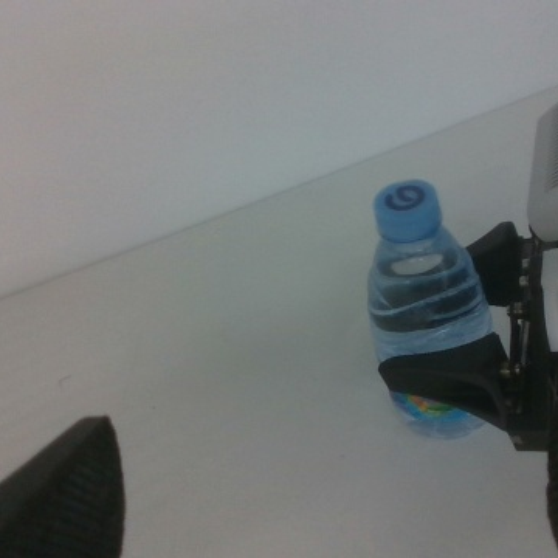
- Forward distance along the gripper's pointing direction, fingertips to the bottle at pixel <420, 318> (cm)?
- 21.7 centimeters
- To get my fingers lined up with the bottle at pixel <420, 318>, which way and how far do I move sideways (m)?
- 0.047 meters to the right
